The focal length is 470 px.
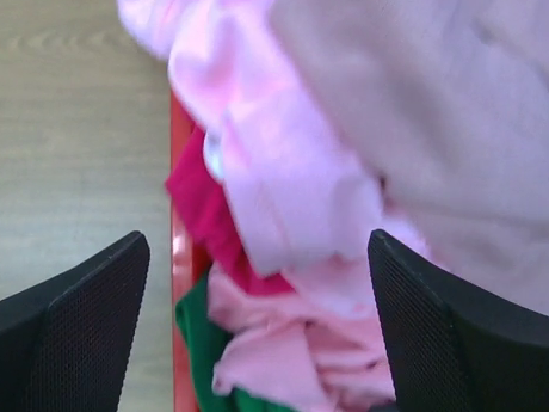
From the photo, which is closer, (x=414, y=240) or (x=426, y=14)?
(x=426, y=14)

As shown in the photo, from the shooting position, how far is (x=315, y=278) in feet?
0.721

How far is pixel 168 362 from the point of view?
12.96 inches

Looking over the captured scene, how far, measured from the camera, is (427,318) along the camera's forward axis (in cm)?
8.7

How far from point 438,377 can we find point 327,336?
0.495 ft

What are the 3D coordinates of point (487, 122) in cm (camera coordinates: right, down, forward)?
(7.7, -3.0, 16.7)

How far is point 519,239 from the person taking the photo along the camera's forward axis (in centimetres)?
20.7

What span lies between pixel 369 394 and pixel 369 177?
106 mm

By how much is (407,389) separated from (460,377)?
0.106 ft

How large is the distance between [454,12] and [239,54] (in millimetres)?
80

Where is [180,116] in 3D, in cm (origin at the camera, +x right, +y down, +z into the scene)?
(-5.2, -4.9, 25.6)

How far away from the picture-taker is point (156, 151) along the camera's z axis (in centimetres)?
34.0

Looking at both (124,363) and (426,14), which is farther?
(426,14)

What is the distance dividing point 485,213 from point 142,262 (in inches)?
5.27

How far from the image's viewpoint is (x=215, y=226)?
0.240 metres

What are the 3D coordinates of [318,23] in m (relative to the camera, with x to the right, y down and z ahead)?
(0.015, -0.064, 0.161)

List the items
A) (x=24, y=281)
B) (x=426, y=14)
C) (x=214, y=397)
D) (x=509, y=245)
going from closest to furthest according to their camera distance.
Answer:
(x=426, y=14)
(x=509, y=245)
(x=214, y=397)
(x=24, y=281)

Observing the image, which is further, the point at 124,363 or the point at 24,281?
the point at 24,281

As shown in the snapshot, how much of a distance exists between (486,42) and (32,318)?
0.169 m

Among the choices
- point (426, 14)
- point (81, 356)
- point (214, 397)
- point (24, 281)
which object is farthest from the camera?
point (24, 281)

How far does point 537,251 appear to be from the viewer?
0.690 ft

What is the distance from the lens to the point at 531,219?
19.3 cm

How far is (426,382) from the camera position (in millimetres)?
88
